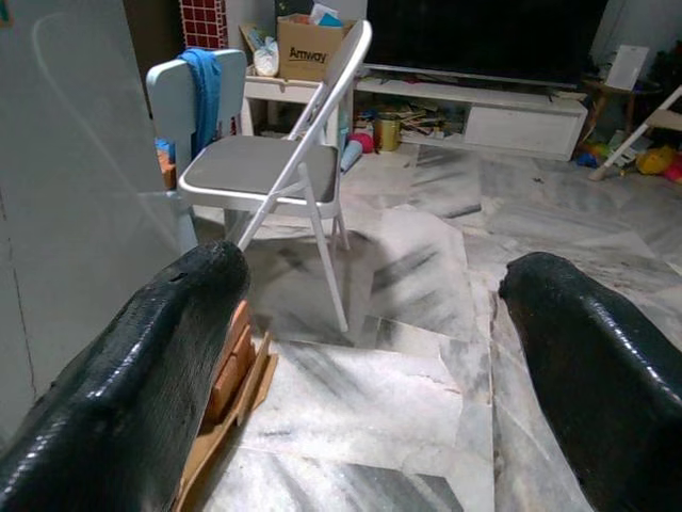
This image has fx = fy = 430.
### Estimate, in the real 3D scene, the distance from the spot at pixel column 419, row 393 to the spot at pixel column 492, row 334. Measure in inches. Roughly is fine.
I get 13 in.

### depth of the spot at pixel column 419, row 393
Measure in inches. Roughly is fine.
It's 41 in away.

### The spot at pixel column 469, row 355 is how far from the camera, in inches? Roughly is fine.
Approximately 45 in.

### The spot at pixel column 187, row 153 or the spot at pixel column 651, row 365: which one is farther away from the camera?
The spot at pixel column 187, row 153 is farther.

### how far apart the spot at pixel column 651, row 365 and the spot at pixel column 209, row 140
Measure in inches. Roughly is fine.
Approximately 50 in.

